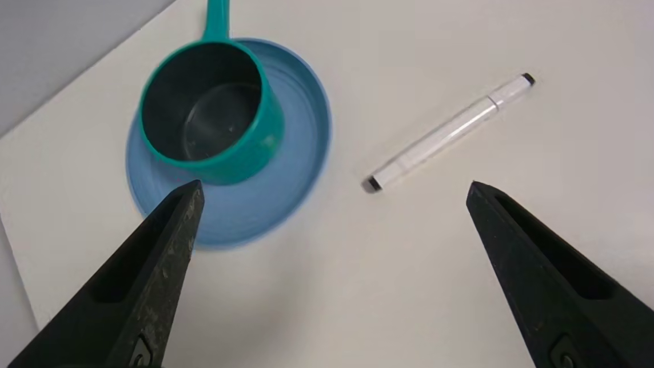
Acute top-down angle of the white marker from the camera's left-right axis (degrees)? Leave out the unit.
32
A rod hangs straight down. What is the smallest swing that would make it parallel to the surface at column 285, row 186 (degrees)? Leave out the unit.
85
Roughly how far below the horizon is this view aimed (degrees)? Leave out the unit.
71
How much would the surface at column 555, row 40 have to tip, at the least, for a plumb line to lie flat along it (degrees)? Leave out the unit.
90
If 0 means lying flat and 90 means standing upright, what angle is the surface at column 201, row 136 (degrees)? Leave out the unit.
12
